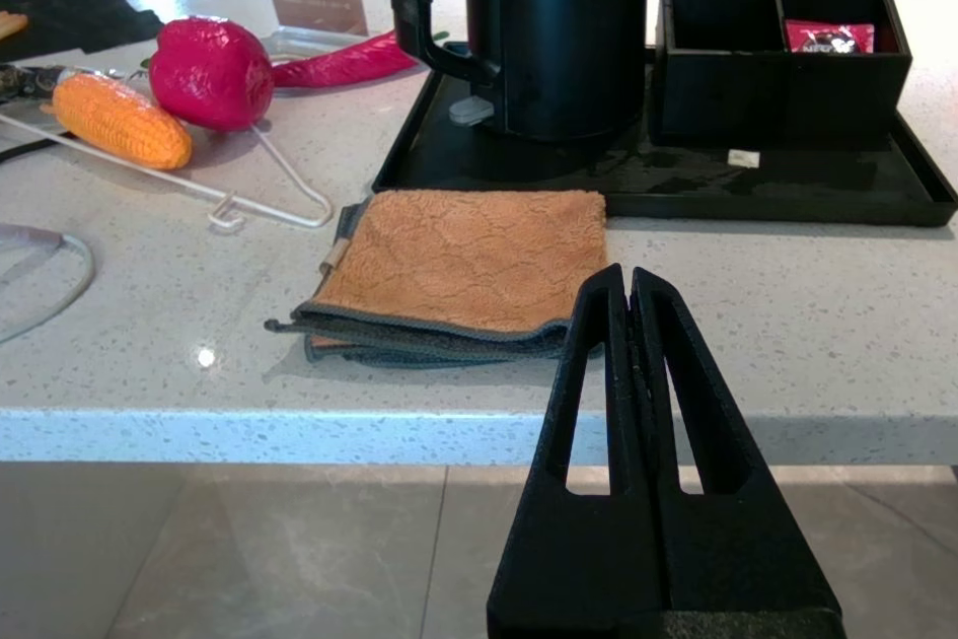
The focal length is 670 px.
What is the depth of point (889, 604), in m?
1.134
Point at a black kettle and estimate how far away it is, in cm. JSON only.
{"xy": [554, 61], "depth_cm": 43.5}
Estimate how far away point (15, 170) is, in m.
0.445
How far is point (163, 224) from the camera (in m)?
0.398
